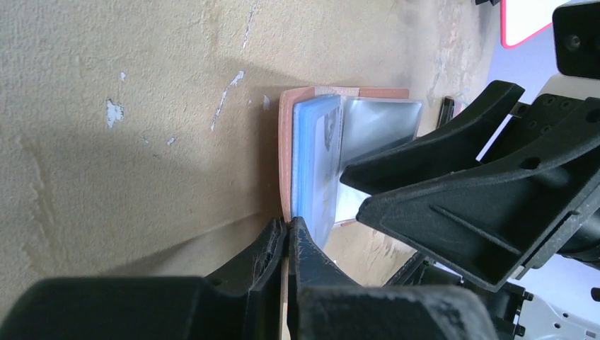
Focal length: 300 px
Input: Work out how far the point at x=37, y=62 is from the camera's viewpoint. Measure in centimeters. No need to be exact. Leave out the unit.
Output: 8
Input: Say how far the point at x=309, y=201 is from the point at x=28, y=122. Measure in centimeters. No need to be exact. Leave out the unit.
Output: 11
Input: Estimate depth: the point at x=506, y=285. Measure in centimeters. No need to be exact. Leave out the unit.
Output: 41
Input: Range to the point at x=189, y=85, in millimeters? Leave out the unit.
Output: 118
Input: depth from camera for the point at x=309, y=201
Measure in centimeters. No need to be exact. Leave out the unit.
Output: 15
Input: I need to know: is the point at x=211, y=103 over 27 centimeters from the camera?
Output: No
